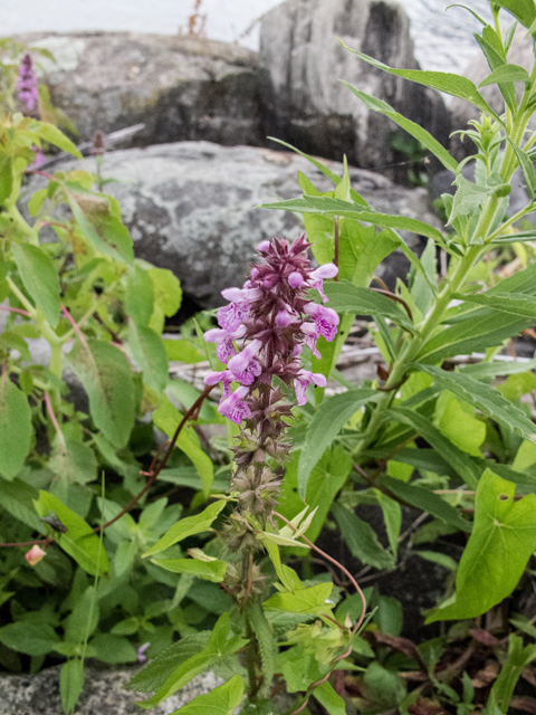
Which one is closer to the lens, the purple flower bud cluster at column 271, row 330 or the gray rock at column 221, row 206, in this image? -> the purple flower bud cluster
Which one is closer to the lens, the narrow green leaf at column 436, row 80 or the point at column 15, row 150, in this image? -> the narrow green leaf at column 436, row 80
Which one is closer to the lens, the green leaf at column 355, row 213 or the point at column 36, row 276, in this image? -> the green leaf at column 355, row 213
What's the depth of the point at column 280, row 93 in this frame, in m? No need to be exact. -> around 1.17 m
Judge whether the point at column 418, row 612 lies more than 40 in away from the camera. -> no
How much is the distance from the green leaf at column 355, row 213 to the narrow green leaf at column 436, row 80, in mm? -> around 65 mm
